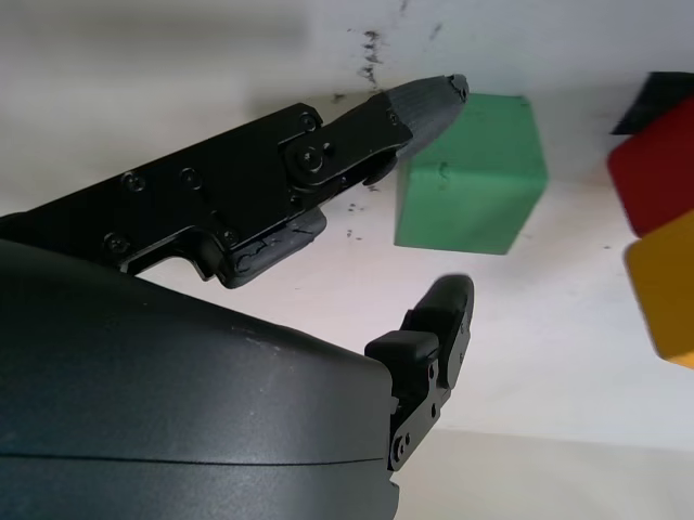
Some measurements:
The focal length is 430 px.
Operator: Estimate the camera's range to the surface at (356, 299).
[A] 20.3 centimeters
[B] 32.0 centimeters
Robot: B
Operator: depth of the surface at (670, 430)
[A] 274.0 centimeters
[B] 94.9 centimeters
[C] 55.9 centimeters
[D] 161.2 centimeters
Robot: C
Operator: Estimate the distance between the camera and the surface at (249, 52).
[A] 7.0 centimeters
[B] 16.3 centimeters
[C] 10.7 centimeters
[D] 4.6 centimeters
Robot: B
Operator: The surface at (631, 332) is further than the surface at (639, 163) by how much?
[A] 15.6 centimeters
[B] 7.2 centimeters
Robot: A
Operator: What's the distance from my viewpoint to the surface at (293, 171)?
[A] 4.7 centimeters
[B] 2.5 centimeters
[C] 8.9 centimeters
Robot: C
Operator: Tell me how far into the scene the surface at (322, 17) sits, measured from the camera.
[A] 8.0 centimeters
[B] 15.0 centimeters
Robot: B
